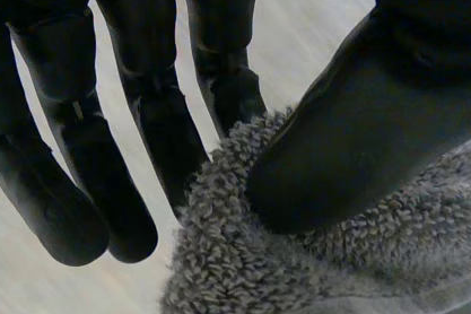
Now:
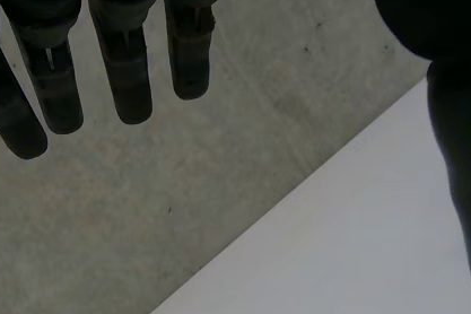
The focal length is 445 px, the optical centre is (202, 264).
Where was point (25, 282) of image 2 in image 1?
out of view
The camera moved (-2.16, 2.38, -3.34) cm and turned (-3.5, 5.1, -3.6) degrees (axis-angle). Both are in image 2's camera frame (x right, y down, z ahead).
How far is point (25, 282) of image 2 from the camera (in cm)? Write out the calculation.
In image 1: out of view, so can't triangulate
Depth by eye ≈ 62.1 cm
